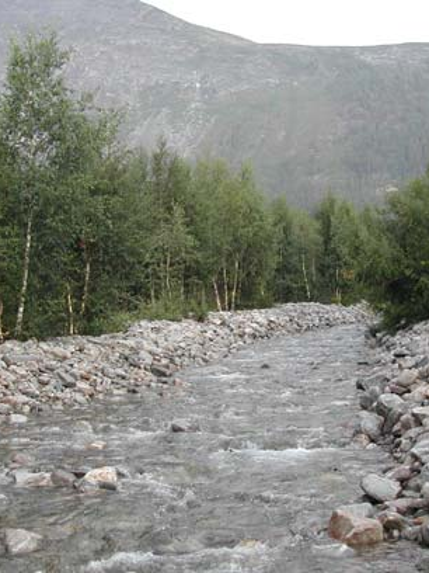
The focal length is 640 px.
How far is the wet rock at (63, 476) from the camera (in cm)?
778.1
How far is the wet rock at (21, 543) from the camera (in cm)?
578.9
